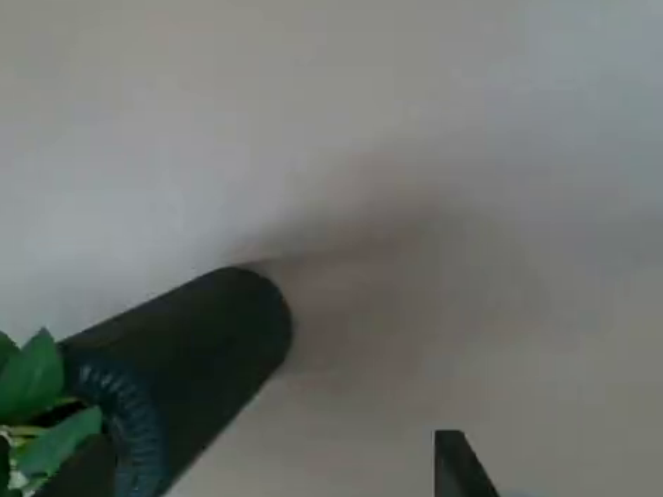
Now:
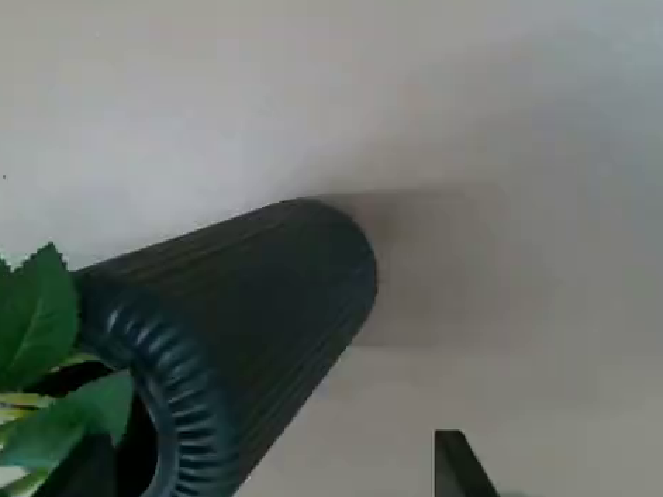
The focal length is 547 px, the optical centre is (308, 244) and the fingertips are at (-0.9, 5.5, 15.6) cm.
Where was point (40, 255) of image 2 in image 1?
[37, 338]
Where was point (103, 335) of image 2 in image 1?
[80, 385]
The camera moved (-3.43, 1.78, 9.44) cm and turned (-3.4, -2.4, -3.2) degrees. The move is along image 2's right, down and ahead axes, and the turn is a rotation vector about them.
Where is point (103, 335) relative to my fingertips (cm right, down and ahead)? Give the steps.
In image 1: (80, 385)
Lens distortion: small
Without the rotation = (80, 385) rotated by (3.4, 2.4, 3.2) degrees = (103, 337)
Shift in y = 337 − 335 = 2 px, too small to triangulate
Depth by eye ≈ 15.1 cm
Right of the camera = (x − centre x) × depth ÷ focal length = (103 − 308) × 15.1 ÷ 547 = -5.7 cm
Down from the camera = (y − centre y) × depth ÷ focal length = (335 − 244) × 15.1 ÷ 547 = 2.5 cm
From the fingertips = (right, down, depth) − fingertips = (-5.7, 2.5, 15.1) − (-0.9, 5.5, 15.6) = (-4.8, -3.0, -0.5) cm
Would the fingertips close on that exact spot? no
